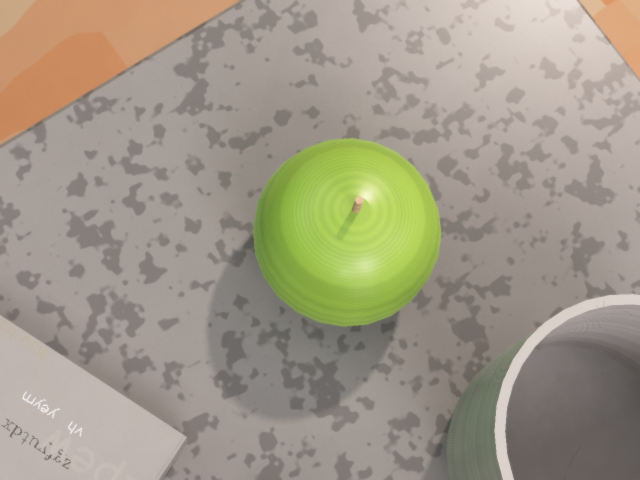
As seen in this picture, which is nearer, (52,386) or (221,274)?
(52,386)

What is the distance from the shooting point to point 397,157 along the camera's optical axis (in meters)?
0.403

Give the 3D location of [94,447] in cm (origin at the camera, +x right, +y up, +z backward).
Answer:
(-7.2, -6.6, -40.3)

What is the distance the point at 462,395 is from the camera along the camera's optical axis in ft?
1.403

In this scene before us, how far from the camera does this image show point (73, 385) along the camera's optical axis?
1.335ft

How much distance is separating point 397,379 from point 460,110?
0.101 m

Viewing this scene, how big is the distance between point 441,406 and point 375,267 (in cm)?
7.0

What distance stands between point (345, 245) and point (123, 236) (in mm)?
92

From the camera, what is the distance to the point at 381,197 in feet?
1.273

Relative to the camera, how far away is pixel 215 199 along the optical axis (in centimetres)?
44.2

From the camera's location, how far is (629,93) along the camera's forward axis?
0.464m

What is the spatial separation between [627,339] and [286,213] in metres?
0.118

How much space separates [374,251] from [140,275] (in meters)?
0.092

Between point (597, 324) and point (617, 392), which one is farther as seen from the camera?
point (617, 392)

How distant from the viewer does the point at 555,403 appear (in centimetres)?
42.9

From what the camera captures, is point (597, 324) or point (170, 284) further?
point (170, 284)

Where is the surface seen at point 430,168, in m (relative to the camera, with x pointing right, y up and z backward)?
(0.040, 0.026, -0.451)

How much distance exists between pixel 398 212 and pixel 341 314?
37mm

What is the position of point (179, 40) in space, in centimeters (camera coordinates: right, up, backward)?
(-5.1, 7.2, -45.5)

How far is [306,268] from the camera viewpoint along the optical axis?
0.388 m

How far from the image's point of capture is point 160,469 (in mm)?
403
